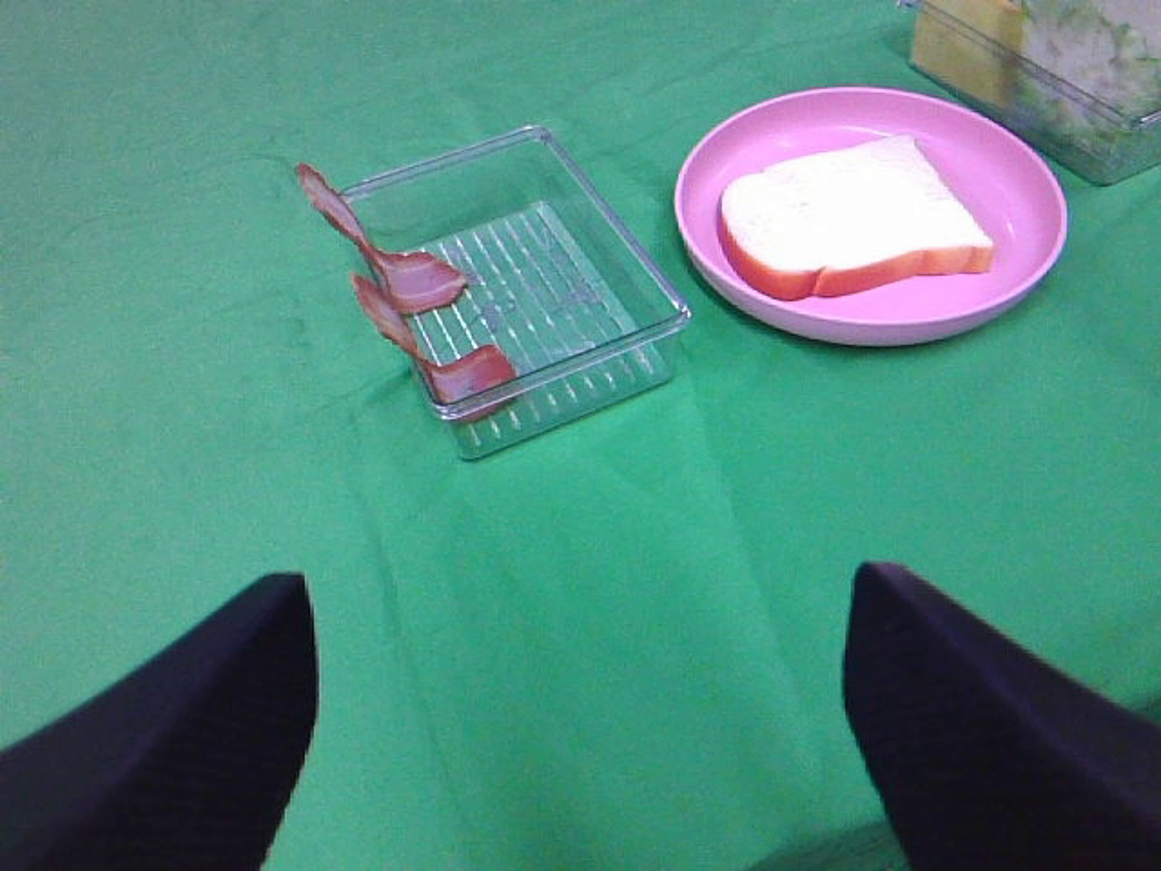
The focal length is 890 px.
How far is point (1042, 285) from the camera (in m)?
0.491
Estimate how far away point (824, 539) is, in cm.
40.2
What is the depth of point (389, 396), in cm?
47.7
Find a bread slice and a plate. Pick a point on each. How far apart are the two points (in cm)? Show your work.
Bread slice: at (853, 218), depth ≈ 50.0 cm
Plate: at (998, 176), depth ≈ 52.7 cm
Difference in the image plane ≈ 9.7 cm
Depth difference = 52.7 − 50.0 = 2.7 cm
Total distance = √(difference in the image plane² + depth difference²) = √(9.7² + 2.7²) = 10.1 cm
